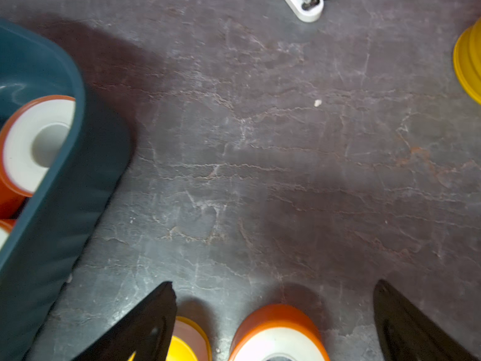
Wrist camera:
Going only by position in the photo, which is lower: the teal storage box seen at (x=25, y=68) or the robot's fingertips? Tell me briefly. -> The robot's fingertips are lower in the photo.
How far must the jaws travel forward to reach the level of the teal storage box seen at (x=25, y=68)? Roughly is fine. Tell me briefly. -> Roughly 0.12 metres.
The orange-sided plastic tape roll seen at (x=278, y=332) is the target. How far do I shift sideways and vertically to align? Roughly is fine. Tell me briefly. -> It needs 0.00 metres right and 0.06 metres down.
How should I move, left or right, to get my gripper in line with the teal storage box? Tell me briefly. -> That's left.
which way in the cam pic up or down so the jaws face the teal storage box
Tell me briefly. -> Direction: up.
